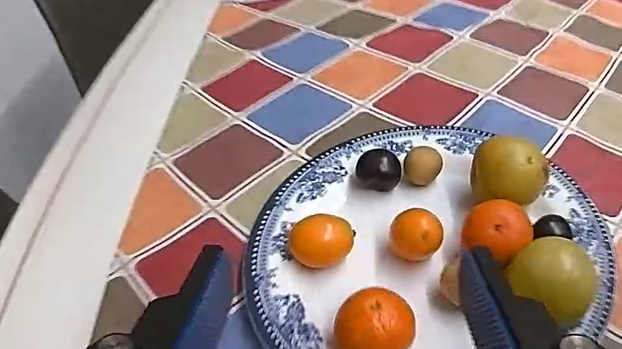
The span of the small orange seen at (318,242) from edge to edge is 37 millimetres.
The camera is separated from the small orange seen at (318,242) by 260 millimetres.
